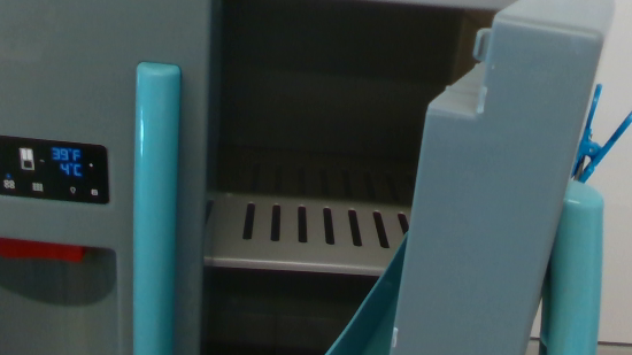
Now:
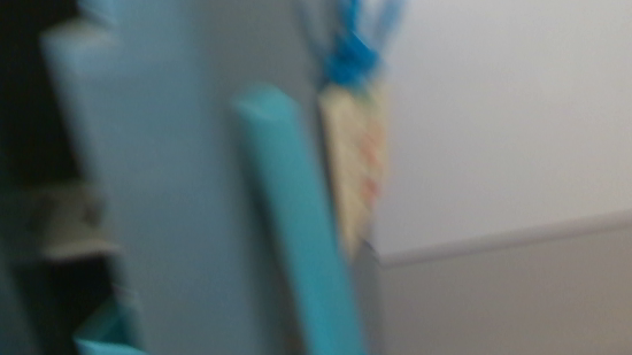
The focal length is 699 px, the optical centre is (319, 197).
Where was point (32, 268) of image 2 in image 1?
[209, 263]
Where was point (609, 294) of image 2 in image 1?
out of view
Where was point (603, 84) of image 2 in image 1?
out of view
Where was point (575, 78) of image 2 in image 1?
out of view
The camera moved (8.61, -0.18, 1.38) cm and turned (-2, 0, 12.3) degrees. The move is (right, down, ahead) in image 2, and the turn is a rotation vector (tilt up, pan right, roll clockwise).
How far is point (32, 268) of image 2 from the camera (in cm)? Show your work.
Same point in image 1: (209, 263)
Lens distortion: small
With the camera's turn undone = (209, 263) rotated by (2, 0, -12.3) degrees = (223, 260)
Parallax in x = 223 − 32 = 191 px
Pixels from centre = 223 − 319 = -96 px
Depth = (focal length × move right − pixels from centre × move ahead) ÷ parallax = (699 × 8.61 − (-96) × 1.38) ÷ 191 = (6018.39 − (-132.48)) ÷ 191 = 6150.87 ÷ 191 = 32.2 cm
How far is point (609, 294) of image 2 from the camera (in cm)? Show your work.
Same point in image 1: out of view, so can't triangulate
Depth ≈ 65.4 cm
